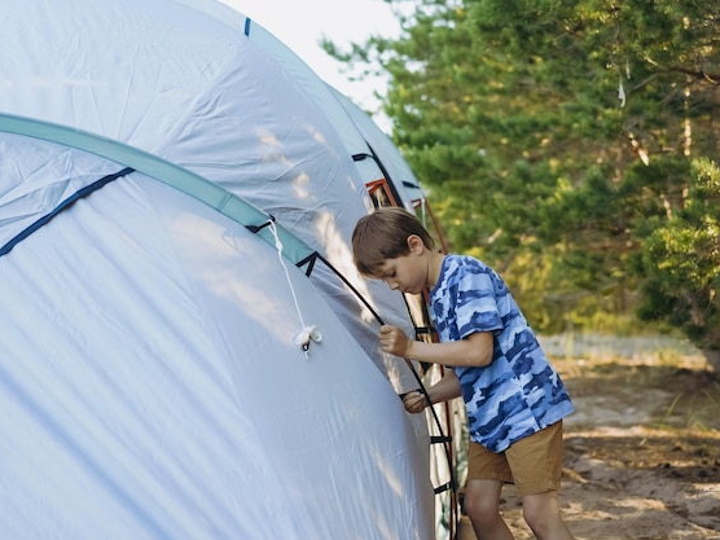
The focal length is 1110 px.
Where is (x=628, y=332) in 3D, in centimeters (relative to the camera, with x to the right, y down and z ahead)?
(323, 75, 1334)

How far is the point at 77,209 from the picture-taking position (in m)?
3.48

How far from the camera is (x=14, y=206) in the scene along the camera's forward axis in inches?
136

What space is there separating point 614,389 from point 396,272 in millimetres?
6114

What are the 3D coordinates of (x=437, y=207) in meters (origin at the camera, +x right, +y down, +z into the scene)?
(0.75, -0.61, 10.84)

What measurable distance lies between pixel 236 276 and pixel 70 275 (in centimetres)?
50

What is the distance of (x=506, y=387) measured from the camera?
11.5ft

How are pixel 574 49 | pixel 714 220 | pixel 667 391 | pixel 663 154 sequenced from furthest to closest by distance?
pixel 667 391 > pixel 663 154 > pixel 574 49 > pixel 714 220

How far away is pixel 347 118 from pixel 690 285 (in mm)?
1802

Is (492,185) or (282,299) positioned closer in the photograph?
(282,299)

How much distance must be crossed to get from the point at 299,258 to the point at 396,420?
0.63 m

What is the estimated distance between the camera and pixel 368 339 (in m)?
3.90

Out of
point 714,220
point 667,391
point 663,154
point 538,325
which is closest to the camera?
point 714,220

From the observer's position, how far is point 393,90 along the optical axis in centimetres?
1045

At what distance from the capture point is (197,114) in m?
3.74

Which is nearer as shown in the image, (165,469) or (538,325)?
(165,469)

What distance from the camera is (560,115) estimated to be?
26.0 feet

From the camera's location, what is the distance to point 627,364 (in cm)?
1068

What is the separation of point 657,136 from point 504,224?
1.13m

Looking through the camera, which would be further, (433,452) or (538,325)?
(538,325)

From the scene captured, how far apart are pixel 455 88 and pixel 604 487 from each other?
213 inches

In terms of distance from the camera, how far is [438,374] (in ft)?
17.1

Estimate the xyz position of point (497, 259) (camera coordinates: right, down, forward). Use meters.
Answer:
(1.07, -0.08, 8.64)
